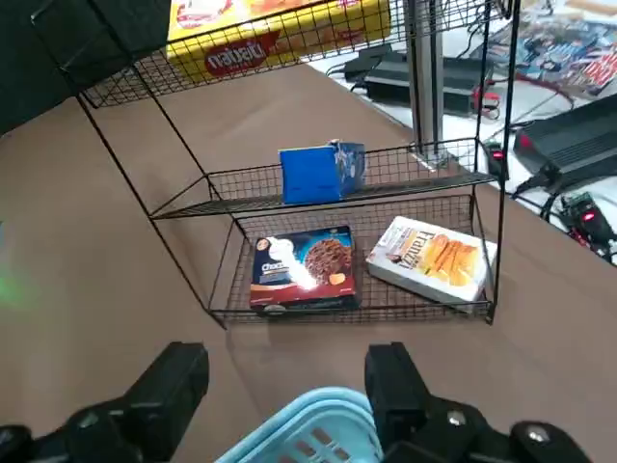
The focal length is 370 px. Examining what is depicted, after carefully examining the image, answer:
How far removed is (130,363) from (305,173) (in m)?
0.473

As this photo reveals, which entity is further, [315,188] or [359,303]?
[359,303]

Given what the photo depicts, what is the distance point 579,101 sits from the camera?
2.297ft

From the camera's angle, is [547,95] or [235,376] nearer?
[235,376]

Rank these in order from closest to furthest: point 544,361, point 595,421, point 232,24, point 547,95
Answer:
point 232,24
point 595,421
point 544,361
point 547,95

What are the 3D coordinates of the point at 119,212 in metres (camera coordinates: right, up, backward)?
(-0.454, 0.054, -0.876)

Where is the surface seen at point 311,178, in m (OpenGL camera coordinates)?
(0.000, 0.054, -0.359)

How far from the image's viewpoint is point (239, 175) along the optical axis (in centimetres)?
83.7

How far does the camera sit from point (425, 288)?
51.0cm

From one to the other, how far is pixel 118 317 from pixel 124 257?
0.147 metres

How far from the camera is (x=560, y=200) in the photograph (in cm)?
57.3

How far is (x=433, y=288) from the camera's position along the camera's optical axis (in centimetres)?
49.7

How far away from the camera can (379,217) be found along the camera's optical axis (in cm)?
65.4

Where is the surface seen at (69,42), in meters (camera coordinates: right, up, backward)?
(-0.853, 0.680, -1.306)

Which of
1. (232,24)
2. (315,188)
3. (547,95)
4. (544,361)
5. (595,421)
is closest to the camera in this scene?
(232,24)

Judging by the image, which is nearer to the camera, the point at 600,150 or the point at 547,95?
the point at 600,150

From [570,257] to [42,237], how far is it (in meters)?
1.084

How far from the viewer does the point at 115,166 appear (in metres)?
1.013

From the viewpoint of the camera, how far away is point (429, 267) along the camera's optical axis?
1.692ft

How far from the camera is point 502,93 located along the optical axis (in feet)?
2.506

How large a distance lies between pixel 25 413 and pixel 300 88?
0.901 m

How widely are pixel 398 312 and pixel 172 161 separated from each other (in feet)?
2.289

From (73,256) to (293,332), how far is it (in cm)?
57.2
